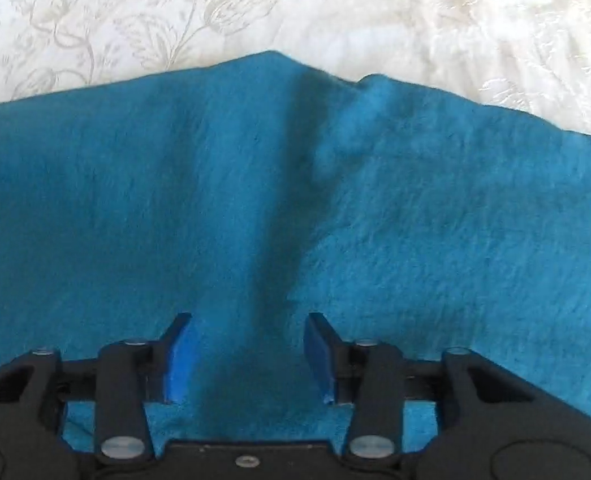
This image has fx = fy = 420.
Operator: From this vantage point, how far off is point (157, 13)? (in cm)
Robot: 27.0 cm
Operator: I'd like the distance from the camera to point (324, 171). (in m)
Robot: 0.195 m
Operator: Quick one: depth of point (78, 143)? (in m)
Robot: 0.222 m
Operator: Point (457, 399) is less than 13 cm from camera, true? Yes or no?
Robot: yes
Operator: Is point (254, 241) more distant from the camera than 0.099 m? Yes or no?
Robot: yes
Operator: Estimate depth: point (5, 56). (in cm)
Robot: 29.0 cm
